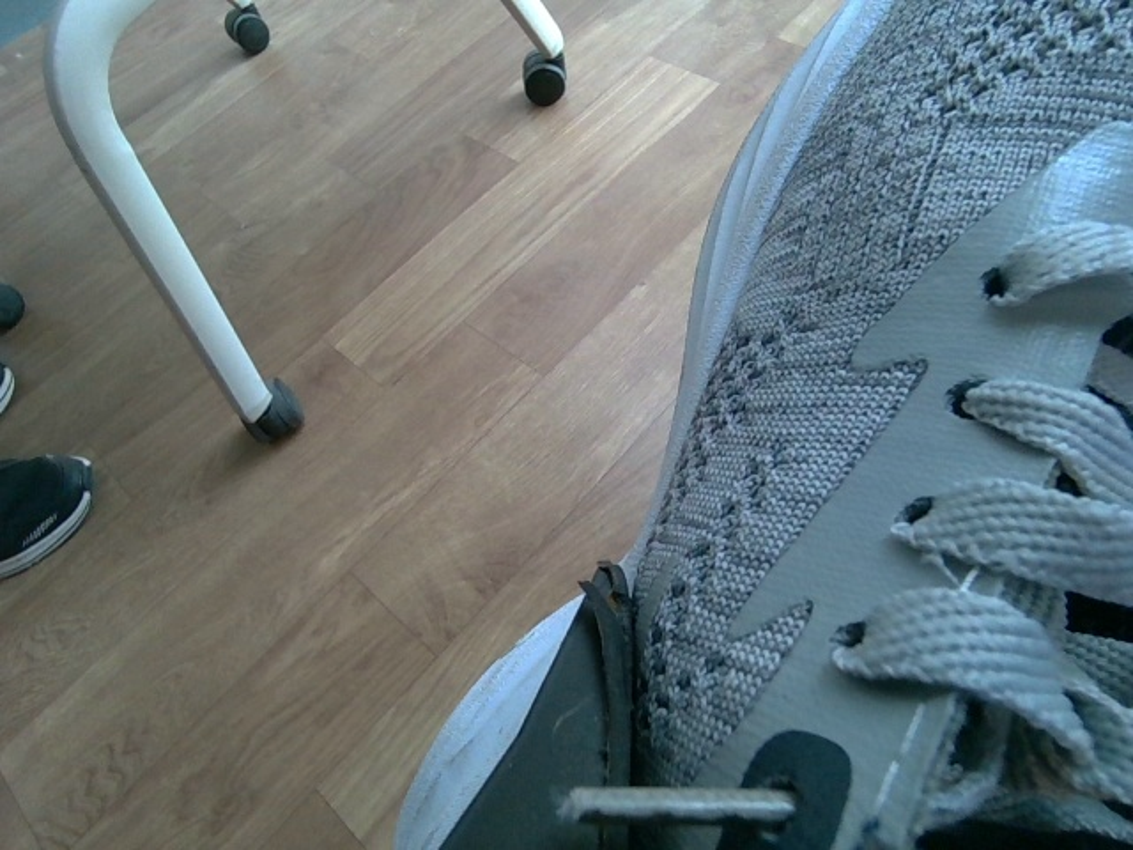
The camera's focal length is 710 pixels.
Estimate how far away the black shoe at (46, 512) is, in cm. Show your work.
Real span: about 9.5 cm
Edge pixels: (46, 455), (46, 556)
Span in the image = 556 - 455 = 101 px
Depth = focal length * real span / span in the image = 710 * 9.5 / 101 = 66.8 cm
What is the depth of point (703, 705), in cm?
6.9
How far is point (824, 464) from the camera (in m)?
0.074
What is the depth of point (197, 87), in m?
1.028
